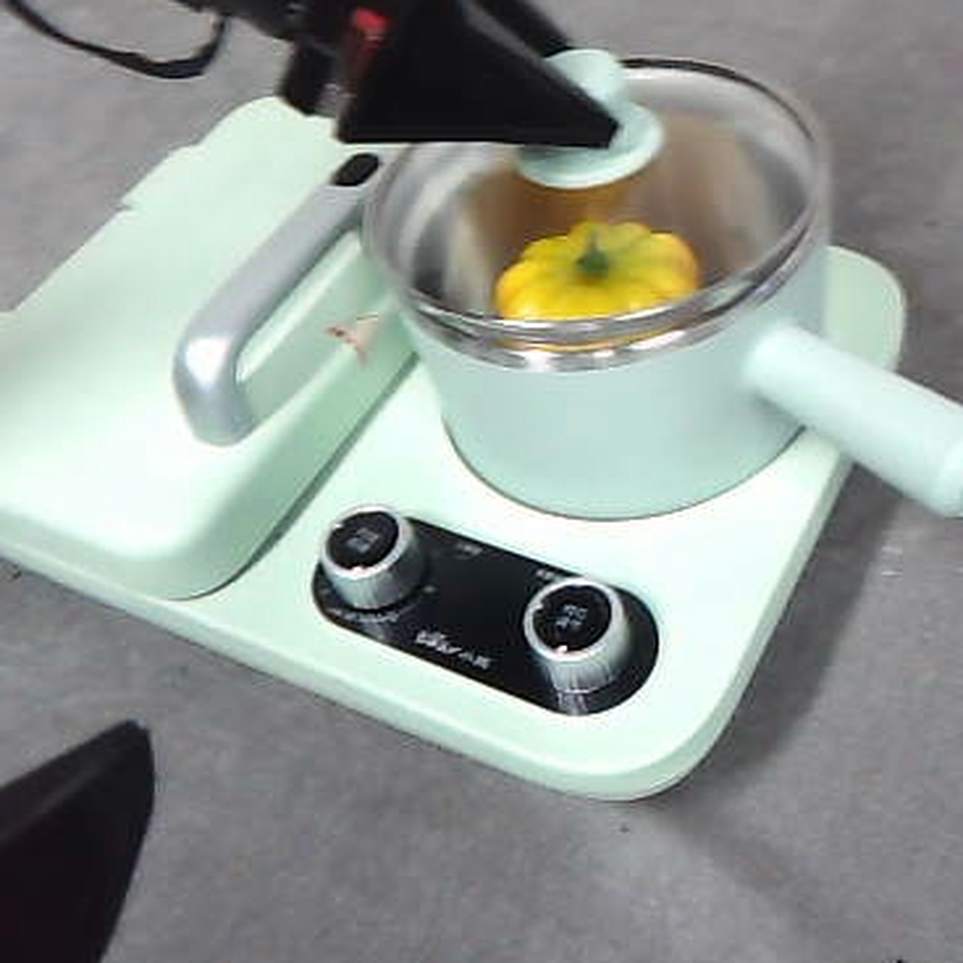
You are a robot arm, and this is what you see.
<question>Which half of the photo could you skip when looking for the lid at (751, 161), right or left?</question>
<answer>left</answer>
<question>Leave the rightmost of the two items and take the other. Which one gets taken, the knob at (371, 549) or the lid?</question>
<answer>the knob</answer>
<question>If a cursor that belongs on the yellow pumpkin sat on the knob instead, which way would it be off, left or right?</question>
<answer>left</answer>
